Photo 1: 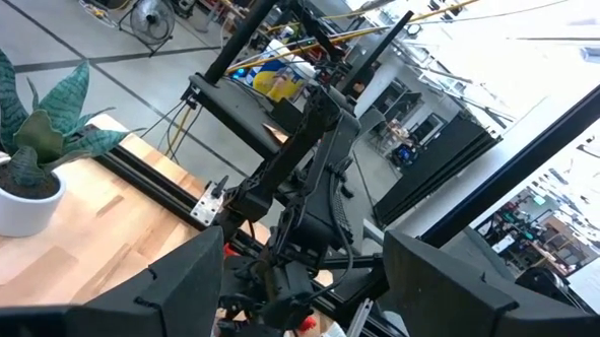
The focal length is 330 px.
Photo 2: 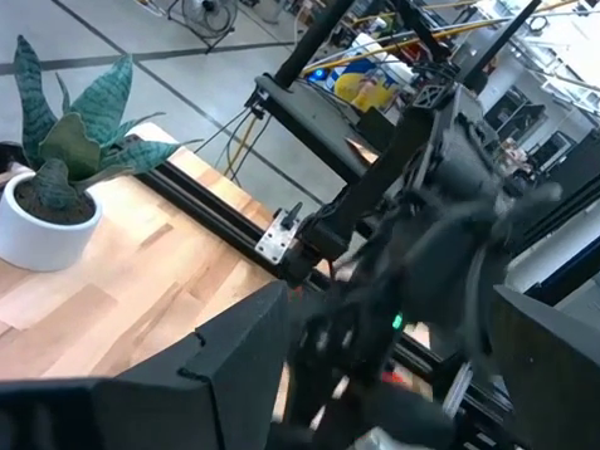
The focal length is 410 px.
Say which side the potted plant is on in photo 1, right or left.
left

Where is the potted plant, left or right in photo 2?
left

